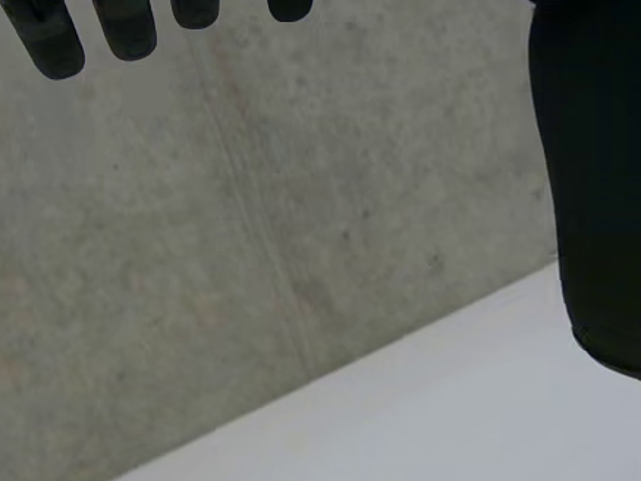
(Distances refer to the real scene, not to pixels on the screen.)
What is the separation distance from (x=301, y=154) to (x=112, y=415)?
14.55 inches

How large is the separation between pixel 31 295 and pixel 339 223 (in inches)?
14.18

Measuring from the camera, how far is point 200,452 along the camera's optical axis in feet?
1.999

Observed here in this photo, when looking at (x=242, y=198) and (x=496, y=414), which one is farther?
(x=242, y=198)

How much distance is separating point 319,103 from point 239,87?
102mm

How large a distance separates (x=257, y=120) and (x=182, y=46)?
0.120m

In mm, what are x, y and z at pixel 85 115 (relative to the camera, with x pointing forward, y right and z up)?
(616, -254, 136)

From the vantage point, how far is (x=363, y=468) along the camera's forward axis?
0.475 meters

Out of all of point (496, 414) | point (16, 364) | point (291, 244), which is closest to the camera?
point (496, 414)

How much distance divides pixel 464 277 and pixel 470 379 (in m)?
0.254

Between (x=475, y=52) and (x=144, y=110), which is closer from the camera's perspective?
(x=144, y=110)

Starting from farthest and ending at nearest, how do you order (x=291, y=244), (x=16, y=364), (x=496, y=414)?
(x=291, y=244) → (x=16, y=364) → (x=496, y=414)

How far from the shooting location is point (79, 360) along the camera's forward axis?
60.6 cm

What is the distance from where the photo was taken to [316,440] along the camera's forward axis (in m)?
0.550

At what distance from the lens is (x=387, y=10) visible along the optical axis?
762 millimetres

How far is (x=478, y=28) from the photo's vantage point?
0.817m

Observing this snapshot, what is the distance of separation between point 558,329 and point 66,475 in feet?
1.758

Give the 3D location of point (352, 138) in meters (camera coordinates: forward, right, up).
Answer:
(0.738, 0.041, 0.131)

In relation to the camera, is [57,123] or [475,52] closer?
[57,123]

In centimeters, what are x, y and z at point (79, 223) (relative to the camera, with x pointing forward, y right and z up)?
(61.1, -25.8, 1.8)

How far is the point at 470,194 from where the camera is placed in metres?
0.803

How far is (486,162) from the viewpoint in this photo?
0.816 meters

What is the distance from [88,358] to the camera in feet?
2.000
